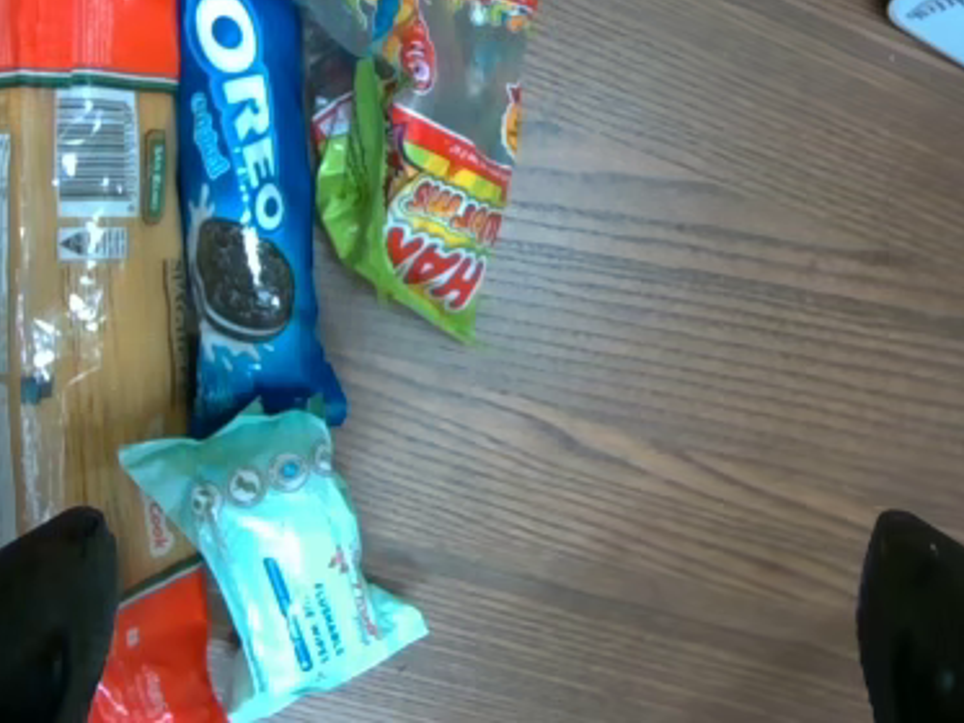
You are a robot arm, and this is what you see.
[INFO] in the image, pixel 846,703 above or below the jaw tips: below
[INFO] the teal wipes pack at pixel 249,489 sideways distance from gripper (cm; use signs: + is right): -8.0
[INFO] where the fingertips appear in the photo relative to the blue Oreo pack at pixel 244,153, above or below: below
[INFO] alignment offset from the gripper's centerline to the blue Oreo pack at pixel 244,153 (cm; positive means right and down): (-8.5, 2.8)
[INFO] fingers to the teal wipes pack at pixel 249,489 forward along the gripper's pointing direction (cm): 15.8
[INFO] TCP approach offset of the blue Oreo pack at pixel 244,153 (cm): 22.0
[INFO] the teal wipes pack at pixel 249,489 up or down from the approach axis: down
